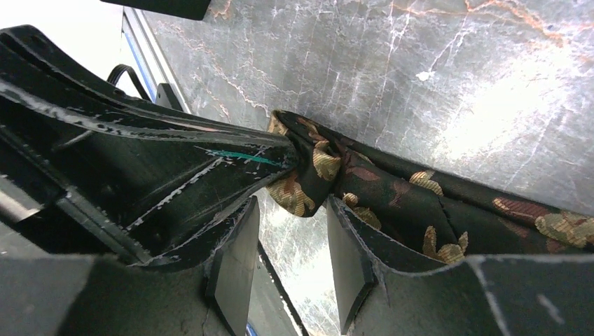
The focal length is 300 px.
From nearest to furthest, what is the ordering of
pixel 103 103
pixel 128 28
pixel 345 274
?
pixel 345 274 → pixel 103 103 → pixel 128 28

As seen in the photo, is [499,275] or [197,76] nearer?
[499,275]

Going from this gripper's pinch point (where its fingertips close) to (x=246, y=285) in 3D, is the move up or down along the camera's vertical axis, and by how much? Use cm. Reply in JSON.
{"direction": "down", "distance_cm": 2.3}

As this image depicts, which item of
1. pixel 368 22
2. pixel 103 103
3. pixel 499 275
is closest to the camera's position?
pixel 499 275

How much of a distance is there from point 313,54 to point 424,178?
0.297ft

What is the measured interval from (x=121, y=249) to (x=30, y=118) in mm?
56

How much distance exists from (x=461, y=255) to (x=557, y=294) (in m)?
0.08

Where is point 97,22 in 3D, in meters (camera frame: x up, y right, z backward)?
(0.224, -0.303, -0.460)

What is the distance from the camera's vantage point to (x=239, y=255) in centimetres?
9.1

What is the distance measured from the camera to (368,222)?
129 millimetres

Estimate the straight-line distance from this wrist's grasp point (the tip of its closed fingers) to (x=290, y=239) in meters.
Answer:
0.06

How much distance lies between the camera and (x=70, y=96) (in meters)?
0.10

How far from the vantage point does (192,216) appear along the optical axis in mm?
137

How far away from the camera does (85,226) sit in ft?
0.37

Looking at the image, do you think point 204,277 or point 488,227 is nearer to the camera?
point 204,277

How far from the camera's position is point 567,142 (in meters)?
0.09

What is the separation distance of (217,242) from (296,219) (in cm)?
10.4

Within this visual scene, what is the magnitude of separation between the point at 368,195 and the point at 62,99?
116 millimetres

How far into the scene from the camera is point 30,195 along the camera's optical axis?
3.72 inches

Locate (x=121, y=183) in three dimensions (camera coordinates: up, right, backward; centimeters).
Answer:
(-0.6, -7.0, -12.1)

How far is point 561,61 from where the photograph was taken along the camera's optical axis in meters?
0.09

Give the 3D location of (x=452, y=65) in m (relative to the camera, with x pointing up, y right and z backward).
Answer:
(0.038, 0.058, -0.110)

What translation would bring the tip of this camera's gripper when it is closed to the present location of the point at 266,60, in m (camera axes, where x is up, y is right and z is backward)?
(0.087, -0.017, -0.047)

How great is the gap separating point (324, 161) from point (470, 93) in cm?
6.2

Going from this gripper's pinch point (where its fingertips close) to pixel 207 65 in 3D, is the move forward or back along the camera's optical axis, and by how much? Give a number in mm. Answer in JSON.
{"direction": "forward", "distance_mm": 114}

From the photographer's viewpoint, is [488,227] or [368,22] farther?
[368,22]

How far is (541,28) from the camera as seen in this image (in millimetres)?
90
